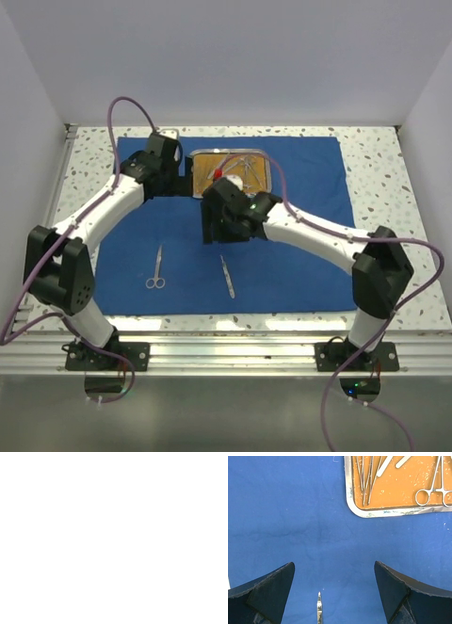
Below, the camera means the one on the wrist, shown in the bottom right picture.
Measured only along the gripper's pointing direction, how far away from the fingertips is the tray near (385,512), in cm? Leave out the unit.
13.2
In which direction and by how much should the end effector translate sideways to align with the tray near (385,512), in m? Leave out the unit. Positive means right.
+0.092
